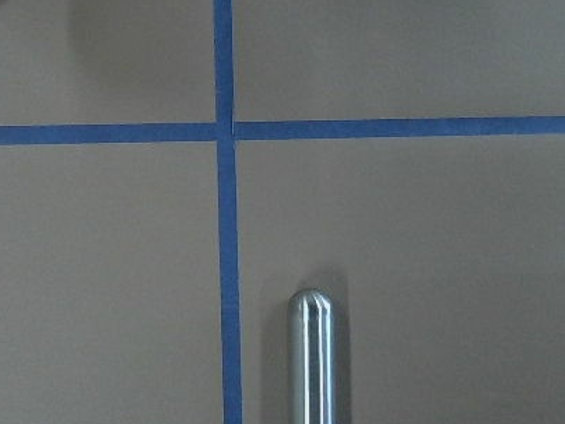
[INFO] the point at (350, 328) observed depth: 36 cm
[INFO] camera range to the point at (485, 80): 37 cm
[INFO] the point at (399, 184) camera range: 36 cm
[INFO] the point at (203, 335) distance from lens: 35 cm
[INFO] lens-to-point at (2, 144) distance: 33 cm
